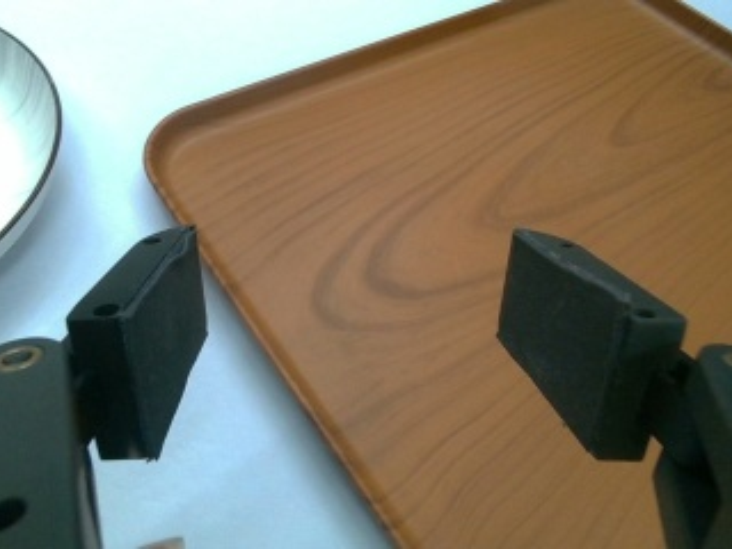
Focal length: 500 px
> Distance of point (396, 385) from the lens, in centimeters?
18.4 centimeters
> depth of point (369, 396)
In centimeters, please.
18.0 centimeters
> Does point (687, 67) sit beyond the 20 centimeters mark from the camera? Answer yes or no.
yes
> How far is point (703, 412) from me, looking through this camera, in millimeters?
69 millimeters
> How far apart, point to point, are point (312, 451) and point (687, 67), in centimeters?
34.3 centimeters
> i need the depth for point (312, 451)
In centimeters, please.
16.8 centimeters
